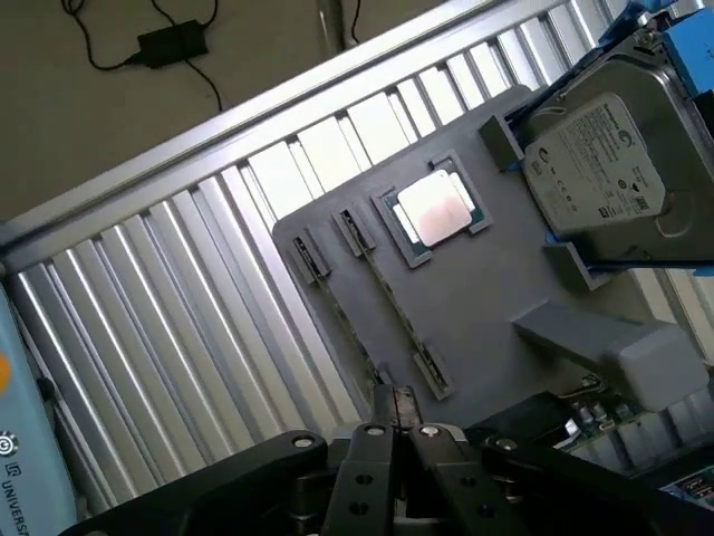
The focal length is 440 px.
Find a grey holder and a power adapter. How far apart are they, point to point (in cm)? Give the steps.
Grey holder: at (653, 363), depth ≈ 17.2 cm
Power adapter: at (170, 45), depth ≈ 115.1 cm
Gap in the image plane ≈ 88.3 cm
Depth gap = 115.1 − 17.2 = 97.9 cm
Straight-line distance = √(gap in the image plane² + depth gap²) = √(88.3² + 97.9²) = 131.8 cm
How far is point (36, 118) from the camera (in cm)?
117.9
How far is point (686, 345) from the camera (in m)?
0.172
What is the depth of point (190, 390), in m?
0.321
